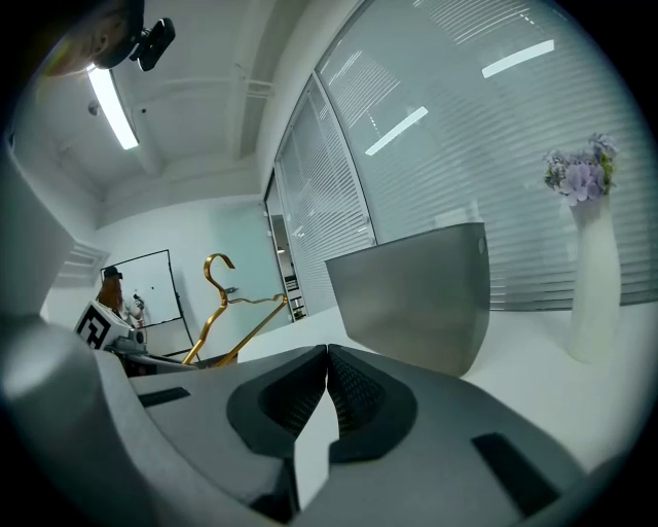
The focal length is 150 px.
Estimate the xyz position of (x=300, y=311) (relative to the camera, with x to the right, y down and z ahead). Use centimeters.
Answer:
(-50.7, 79.0, 255.3)

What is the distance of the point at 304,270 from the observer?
144.4 centimetres

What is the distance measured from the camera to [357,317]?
14.13 inches

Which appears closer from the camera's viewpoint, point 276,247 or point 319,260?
point 319,260

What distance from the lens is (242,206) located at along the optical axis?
2272 mm

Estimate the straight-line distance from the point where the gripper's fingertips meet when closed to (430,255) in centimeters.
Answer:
17.0

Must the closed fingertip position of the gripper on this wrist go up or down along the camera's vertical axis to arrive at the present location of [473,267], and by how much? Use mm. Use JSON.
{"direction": "up", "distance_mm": 50}

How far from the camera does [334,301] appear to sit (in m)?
1.08

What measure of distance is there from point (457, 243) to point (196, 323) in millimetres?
2747

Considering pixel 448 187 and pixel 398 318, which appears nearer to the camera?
pixel 398 318

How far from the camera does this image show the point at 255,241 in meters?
2.30

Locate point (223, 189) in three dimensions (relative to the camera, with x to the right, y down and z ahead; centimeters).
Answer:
(-180.2, -126.5, 216.6)

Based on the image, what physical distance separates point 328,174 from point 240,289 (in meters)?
2.03

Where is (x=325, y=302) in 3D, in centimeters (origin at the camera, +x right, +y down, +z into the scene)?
(-4.1, 29.4, 120.7)

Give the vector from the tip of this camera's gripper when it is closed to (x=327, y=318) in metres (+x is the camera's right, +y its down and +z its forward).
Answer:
(-0.007, 0.182, 0.552)

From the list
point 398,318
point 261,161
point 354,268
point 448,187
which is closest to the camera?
point 398,318

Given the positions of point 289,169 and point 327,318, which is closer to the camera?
point 327,318

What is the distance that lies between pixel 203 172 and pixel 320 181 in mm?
2645

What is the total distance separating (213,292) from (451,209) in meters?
2.63

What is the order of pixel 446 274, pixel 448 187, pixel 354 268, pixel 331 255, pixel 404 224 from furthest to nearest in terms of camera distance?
pixel 331 255 → pixel 404 224 → pixel 448 187 → pixel 354 268 → pixel 446 274

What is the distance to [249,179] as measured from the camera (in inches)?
94.16

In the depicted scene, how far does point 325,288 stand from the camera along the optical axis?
116.2 centimetres

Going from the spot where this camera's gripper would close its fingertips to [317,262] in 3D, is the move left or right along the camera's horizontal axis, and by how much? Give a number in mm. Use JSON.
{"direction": "left", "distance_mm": 97}

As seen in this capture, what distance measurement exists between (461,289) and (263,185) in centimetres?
269.0

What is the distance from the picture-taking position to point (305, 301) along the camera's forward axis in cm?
158.8

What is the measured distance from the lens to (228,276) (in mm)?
2044

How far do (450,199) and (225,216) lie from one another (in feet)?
8.97
